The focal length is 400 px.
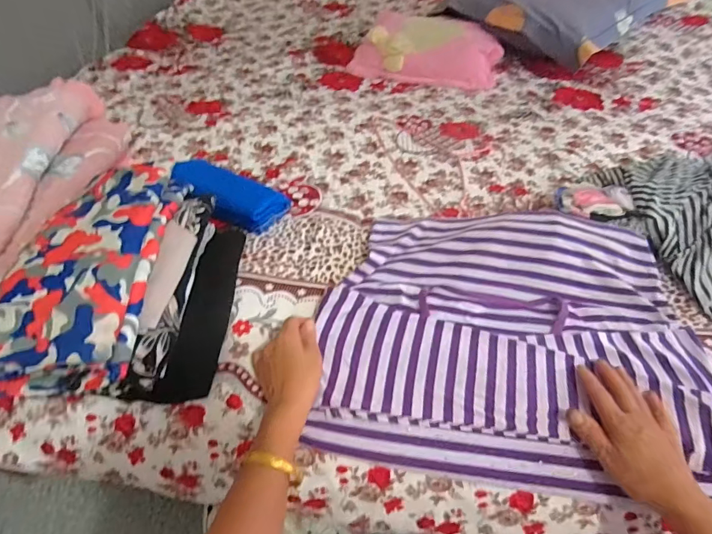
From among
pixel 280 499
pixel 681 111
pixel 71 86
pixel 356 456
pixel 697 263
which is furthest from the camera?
pixel 681 111

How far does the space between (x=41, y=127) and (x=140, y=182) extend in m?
0.241

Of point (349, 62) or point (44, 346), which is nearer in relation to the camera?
point (44, 346)

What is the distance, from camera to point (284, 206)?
674 millimetres

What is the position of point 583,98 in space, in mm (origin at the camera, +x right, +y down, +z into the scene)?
(530, -394, 914)

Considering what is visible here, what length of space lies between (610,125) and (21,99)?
1.091m

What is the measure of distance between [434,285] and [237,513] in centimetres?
35.0

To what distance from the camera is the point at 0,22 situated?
1105 millimetres

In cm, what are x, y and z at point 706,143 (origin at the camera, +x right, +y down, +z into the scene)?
(70.7, -25.0, 78.1)

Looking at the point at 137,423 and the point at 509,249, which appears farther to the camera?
the point at 509,249

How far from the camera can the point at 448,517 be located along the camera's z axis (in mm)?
421

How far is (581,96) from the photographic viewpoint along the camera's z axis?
92.0cm

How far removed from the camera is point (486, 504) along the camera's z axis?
1.337 ft

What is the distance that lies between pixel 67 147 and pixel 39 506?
0.722 meters

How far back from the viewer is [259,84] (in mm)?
970

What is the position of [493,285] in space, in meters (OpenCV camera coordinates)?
(0.193, 0.026, 0.556)

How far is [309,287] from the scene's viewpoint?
1.854 feet

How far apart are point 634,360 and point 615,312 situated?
74 mm

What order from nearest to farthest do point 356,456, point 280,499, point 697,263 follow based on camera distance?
point 280,499, point 356,456, point 697,263

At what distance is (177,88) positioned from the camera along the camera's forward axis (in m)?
0.965

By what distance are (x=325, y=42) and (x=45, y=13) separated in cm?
81.7

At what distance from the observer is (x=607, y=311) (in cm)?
51.9

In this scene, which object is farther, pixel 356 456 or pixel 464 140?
pixel 464 140
